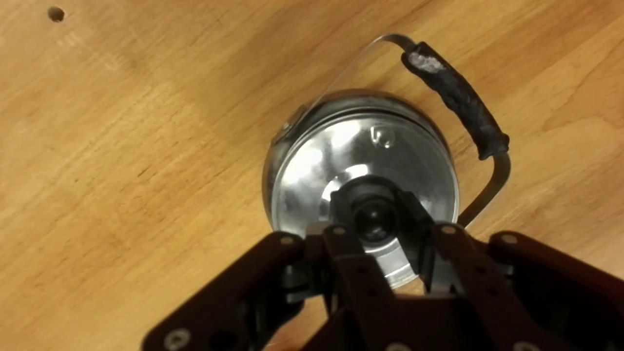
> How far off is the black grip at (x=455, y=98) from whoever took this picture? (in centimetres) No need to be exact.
19 centimetres
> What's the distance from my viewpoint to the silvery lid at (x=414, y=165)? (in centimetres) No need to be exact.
18 centimetres
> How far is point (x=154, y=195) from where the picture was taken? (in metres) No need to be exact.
0.26 metres
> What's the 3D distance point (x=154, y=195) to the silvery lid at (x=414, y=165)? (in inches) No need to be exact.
7 inches
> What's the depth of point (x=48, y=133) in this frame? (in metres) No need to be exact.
0.25 metres
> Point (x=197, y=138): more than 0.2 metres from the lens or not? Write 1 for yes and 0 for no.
1
